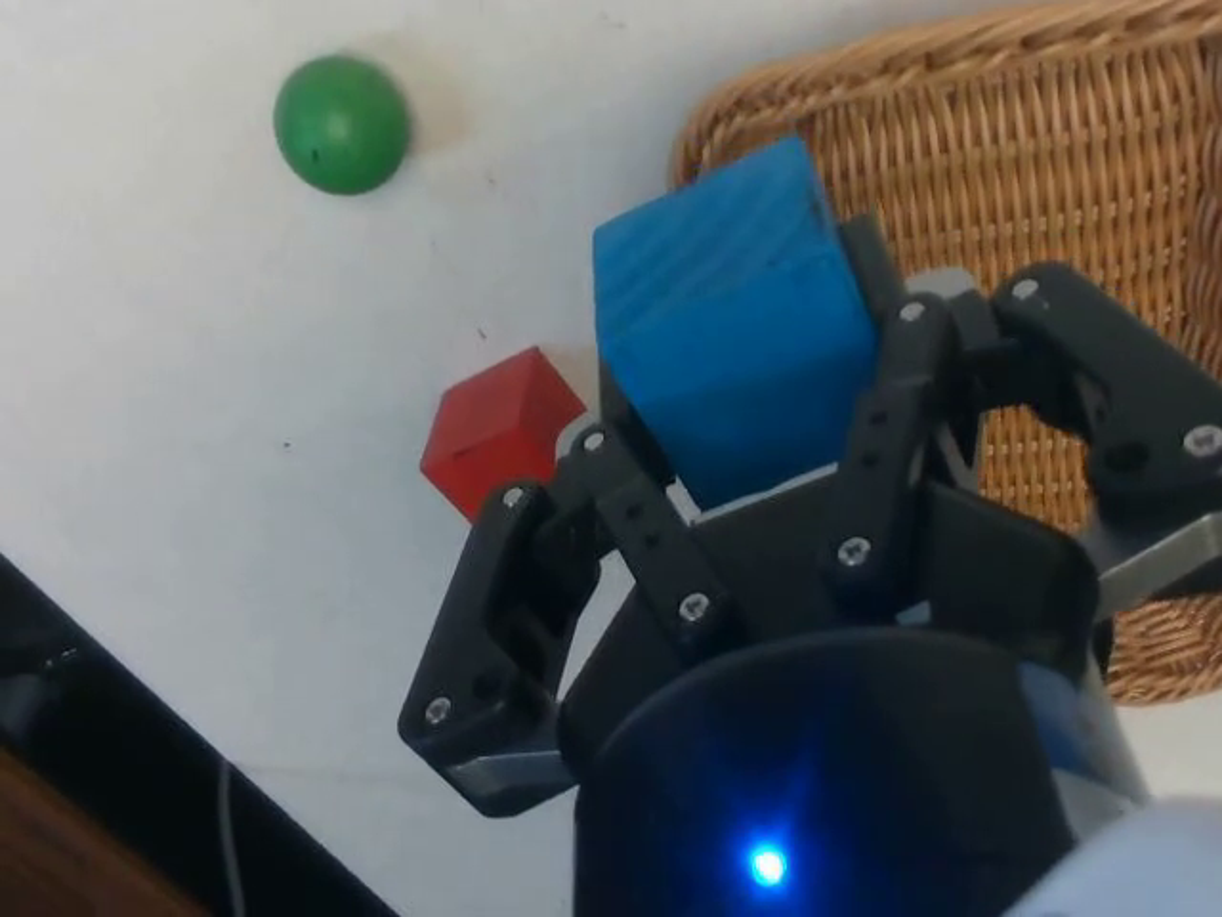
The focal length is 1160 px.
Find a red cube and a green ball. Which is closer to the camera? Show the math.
Red cube: pixel (499, 430), depth ~ 43.6 cm
Green ball: pixel (340, 125), depth ~ 36.9 cm
Comparison: 36.9 < 43.6
Closer to the camera: green ball
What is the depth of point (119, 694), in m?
0.67
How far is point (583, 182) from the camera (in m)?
0.42
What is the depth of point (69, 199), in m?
0.44
